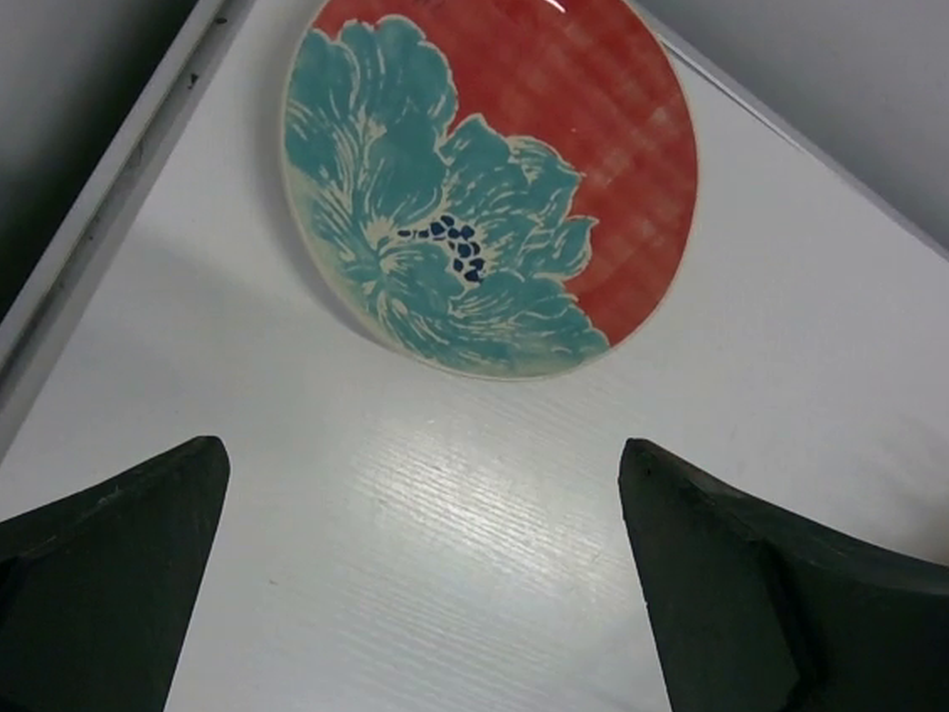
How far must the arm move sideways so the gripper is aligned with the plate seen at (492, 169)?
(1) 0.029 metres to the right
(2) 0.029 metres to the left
1

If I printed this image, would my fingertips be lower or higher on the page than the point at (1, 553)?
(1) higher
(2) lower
1

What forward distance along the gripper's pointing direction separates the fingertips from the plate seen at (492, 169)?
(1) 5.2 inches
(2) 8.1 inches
2

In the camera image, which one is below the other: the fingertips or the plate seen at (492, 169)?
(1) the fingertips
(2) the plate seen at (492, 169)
1

